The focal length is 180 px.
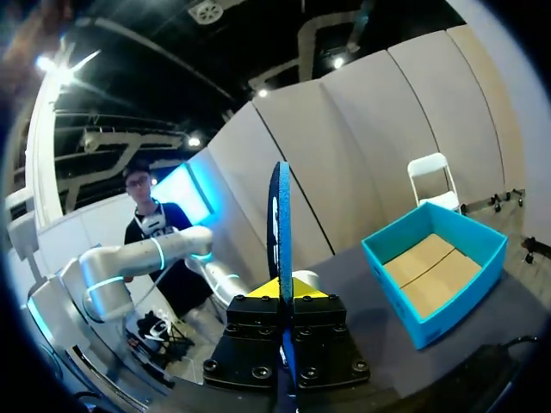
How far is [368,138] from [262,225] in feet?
4.609

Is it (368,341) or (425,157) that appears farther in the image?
(425,157)

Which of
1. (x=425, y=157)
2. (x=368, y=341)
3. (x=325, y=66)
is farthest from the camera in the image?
(x=325, y=66)

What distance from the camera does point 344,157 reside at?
5.050ft

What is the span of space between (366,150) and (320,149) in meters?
0.476

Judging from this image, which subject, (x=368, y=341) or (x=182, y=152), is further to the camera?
(x=182, y=152)

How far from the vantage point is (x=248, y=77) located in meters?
3.925

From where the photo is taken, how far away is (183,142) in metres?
4.784

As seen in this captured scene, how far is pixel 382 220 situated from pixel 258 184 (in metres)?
1.315

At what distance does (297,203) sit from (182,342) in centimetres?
236.6

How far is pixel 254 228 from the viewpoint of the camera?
2025mm

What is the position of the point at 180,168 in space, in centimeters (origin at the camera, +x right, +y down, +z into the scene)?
(-115.1, -46.8, 166.9)

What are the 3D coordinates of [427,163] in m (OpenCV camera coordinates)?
(1.293, -0.449, 1.264)

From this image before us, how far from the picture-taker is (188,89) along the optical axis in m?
3.163

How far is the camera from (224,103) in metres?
4.426

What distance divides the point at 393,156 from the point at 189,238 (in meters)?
1.740

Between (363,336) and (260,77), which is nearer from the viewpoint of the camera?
(363,336)

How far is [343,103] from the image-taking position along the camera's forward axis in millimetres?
1442

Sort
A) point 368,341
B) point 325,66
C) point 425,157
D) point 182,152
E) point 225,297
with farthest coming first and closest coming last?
point 182,152, point 325,66, point 425,157, point 225,297, point 368,341

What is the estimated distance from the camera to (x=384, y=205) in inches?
66.46

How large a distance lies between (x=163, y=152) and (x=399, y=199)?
19.900 feet

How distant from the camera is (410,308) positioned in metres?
0.245

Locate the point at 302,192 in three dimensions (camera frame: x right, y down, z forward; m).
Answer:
(0.127, -0.161, 1.504)
